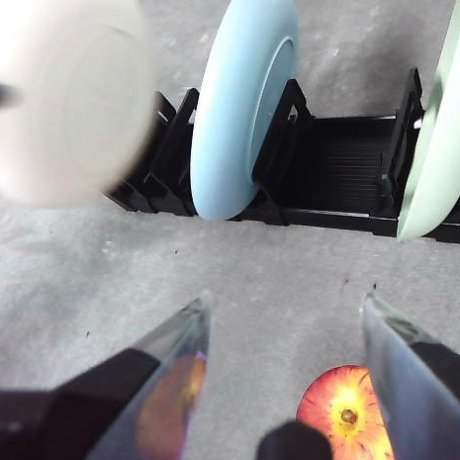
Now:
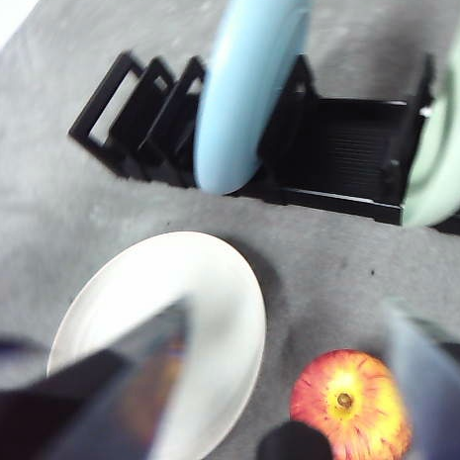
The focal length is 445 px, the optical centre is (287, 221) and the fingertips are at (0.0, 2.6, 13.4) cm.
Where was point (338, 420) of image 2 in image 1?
[343, 437]
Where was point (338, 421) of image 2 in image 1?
[343, 438]
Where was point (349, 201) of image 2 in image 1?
[348, 217]
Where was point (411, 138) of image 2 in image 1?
[401, 150]
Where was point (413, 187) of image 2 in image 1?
[406, 198]
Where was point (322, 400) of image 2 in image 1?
[327, 417]
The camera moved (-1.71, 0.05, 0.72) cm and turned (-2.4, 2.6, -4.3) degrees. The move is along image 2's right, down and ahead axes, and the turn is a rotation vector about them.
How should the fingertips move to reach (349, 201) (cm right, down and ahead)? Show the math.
In image 1: (348, 217)
Lens distortion: small
Without the rotation = (348, 217) rotated by (2.4, -2.6, 4.3) degrees = (328, 202)
Parallax in x = 328 - 349 = -21 px
Pixels from centre = 328 - 287 = 41 px
Depth = (focal length * move right - pixels from centre * move ahead) / parallax = (445 * (-1.71) - 41 * 0.72) / (-21) = (-760.95 - 29.52) / (-21) = -790.47 / (-21) = 37.6 cm
Right of the camera = (x - centre x) * depth / focal length = (349 - 287) * 37.6 / 445 = 5.2 cm
Down from the camera = (y - centre y) * depth / focal length = (201 - 221) * 37.6 / 445 = -1.7 cm
Offset = (right, down, depth) - fingertips = (5.2, -1.7, 37.6) - (0.0, 2.6, 13.4) = (5.2, -4.3, 24.2) cm
Between the fingers? no
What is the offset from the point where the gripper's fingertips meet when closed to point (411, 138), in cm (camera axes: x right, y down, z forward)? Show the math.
In image 1: (401, 150)
Lens distortion: small
Without the rotation = (401, 150) rotated by (2.4, -2.6, 4.3) degrees = (386, 140)
Parallax in x = 386 - 411 = -25 px
Pixels from centre = 386 - 287 = 99 px
Depth = (focal length * move right - pixels from centre * move ahead) / parallax = (445 * (-1.71) - 99 * 0.72) / (-25) = (-760.95 - 71.28) / (-25) = -832.23 / (-25) = 33.3 cm
Right of the camera = (x - centre x) * depth / focal length = (411 - 287) * 33.3 / 445 = 9.3 cm
Down from the camera = (y - centre y) * depth / focal length = (138 - 221) * 33.3 / 445 = -6.2 cm
Offset = (right, down, depth) - fingertips = (9.3, -6.2, 33.3) - (0.0, 2.6, 13.4) = (9.3, -8.8, 19.9) cm
Between the fingers? no
